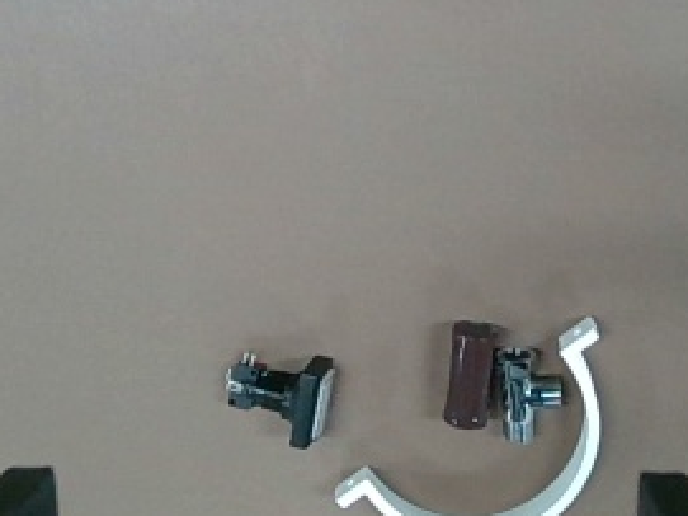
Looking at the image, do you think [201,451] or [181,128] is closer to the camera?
[181,128]

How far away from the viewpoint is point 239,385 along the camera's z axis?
0.631 m

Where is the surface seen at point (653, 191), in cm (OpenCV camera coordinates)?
(19.0, -4.1, 59.2)

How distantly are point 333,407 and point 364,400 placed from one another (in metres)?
0.020

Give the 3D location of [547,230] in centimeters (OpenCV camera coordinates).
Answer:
(12.6, -1.8, 60.5)

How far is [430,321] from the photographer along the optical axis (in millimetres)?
626

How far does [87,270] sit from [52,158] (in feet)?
0.242

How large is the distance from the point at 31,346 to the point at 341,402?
0.202 m

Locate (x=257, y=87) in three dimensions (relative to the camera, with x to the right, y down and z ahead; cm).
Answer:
(-5.2, -10.4, 59.6)

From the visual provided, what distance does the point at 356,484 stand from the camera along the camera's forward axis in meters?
0.646

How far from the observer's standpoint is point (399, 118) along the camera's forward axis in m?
0.594

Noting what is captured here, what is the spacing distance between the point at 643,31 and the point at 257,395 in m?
0.325

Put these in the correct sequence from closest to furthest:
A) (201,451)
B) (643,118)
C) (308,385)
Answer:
(643,118)
(308,385)
(201,451)

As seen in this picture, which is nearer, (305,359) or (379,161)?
(379,161)

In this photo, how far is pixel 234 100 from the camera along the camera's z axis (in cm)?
60.0

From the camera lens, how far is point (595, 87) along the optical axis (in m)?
0.578

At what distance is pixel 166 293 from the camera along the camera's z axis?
63.7 centimetres

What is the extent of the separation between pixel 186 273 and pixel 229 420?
0.101 metres

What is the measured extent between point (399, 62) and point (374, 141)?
0.166 feet

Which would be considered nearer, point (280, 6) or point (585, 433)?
point (280, 6)

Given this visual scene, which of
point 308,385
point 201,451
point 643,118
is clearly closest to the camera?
point 643,118

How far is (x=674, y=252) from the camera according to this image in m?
0.601

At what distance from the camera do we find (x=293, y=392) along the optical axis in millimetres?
627
